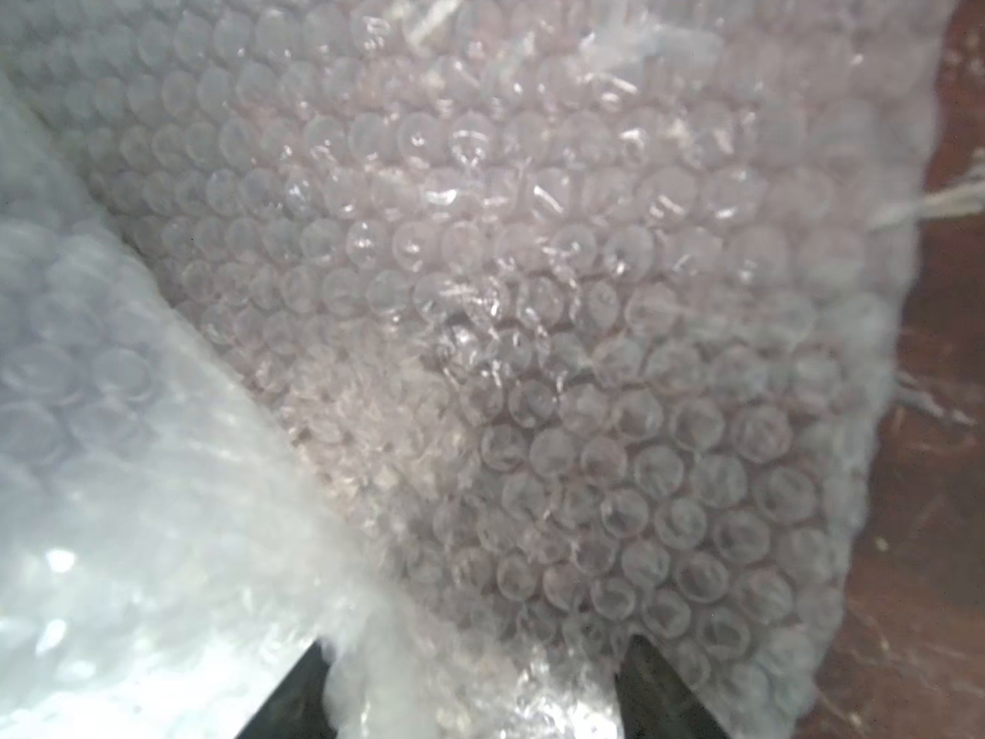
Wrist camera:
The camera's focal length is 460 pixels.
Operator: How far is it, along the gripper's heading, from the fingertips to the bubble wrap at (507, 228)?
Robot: 1.3 inches
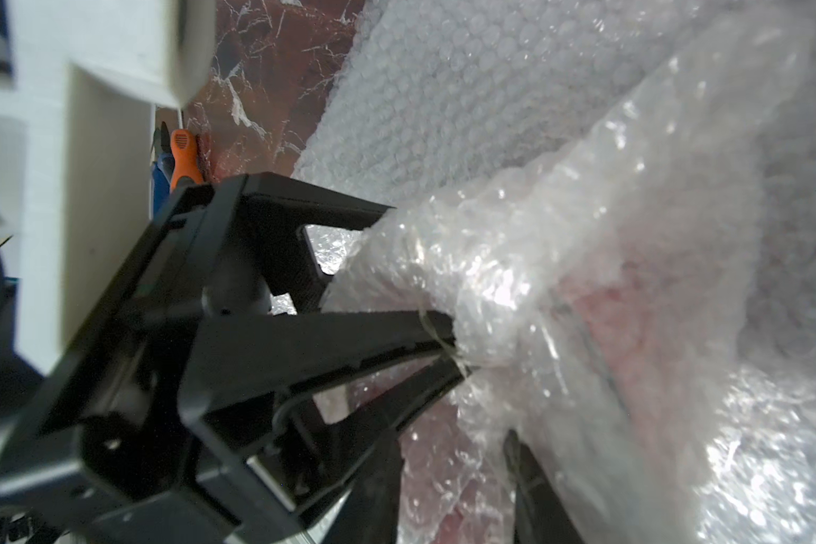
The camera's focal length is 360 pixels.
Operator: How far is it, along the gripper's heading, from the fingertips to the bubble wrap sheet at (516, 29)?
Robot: 5.0 inches
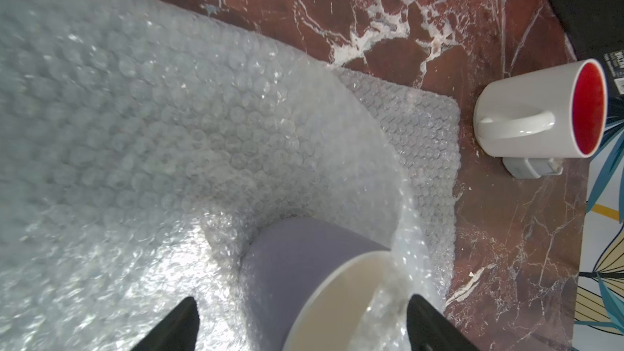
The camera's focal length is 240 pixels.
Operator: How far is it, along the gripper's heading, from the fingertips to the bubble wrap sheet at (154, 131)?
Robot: 2.8 inches
